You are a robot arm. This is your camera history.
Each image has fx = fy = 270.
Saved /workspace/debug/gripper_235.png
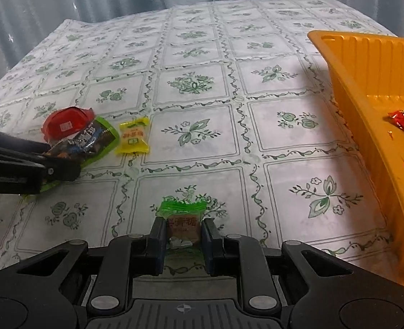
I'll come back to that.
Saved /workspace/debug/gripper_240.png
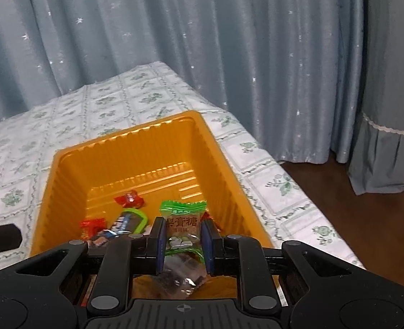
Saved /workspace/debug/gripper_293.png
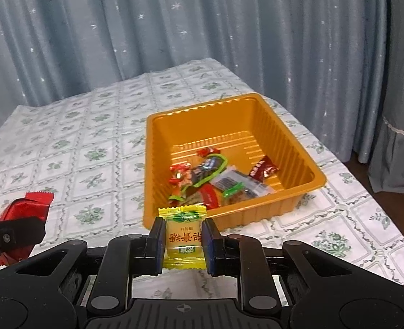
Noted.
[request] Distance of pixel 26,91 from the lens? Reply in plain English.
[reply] Around 838 mm.
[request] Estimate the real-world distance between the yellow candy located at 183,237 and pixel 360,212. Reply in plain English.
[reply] roughly 288 mm
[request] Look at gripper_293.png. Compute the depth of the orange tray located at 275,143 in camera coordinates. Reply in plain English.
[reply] Around 402 mm.
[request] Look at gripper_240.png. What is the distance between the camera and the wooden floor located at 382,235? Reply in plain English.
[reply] I'd estimate 1018 mm.
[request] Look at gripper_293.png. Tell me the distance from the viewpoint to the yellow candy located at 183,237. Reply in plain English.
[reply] Around 135 mm.
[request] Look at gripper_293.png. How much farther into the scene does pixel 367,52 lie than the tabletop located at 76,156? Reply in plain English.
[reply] 525 mm farther.
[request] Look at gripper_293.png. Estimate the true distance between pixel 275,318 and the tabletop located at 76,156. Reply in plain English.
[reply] About 564 mm apart.
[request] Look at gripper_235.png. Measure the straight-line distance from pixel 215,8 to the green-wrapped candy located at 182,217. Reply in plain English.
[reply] 564 mm or so.
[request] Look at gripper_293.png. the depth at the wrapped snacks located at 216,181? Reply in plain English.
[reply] Looks like 387 mm.
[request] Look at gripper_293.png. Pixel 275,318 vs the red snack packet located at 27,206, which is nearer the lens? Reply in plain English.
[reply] That's pixel 275,318.
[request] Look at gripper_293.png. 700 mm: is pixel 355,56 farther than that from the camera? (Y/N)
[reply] Y
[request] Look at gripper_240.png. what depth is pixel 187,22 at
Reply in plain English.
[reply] About 825 mm.
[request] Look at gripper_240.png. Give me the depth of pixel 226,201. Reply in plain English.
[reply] Roughly 253 mm.
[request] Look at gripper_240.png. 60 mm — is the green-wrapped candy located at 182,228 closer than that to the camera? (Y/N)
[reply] N
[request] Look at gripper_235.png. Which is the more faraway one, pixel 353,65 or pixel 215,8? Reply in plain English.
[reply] That's pixel 215,8.
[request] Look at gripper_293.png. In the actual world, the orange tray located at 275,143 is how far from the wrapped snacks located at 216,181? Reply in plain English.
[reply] ~108 mm
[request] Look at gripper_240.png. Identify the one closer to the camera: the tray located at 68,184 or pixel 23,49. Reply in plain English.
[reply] the tray located at 68,184
